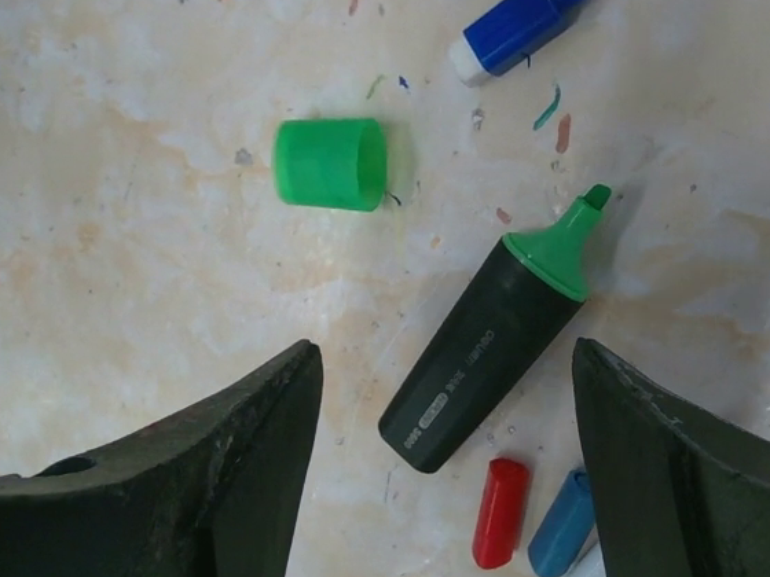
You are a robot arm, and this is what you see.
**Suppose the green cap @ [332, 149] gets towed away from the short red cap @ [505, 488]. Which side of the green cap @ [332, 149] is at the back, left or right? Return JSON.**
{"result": "right"}

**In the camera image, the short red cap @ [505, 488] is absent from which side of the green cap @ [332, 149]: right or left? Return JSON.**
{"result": "left"}

